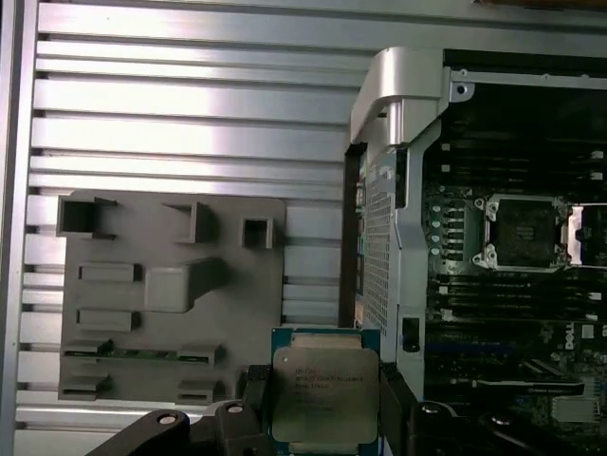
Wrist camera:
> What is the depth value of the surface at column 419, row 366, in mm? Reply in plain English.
Looks like 216 millimetres.
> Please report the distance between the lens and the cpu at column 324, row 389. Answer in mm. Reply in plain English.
Roughly 149 millimetres from the viewpoint.
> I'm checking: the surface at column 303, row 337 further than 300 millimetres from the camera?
Nope
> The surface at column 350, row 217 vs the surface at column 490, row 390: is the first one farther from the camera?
Yep
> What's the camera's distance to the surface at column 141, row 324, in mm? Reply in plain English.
375 millimetres.
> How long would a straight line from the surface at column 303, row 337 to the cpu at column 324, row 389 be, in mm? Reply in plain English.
Estimated: 22 millimetres.
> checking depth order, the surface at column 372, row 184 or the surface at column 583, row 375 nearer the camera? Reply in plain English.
The nearer one is the surface at column 372, row 184.
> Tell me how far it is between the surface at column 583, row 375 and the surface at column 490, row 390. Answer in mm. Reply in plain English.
Somewhere around 146 millimetres.
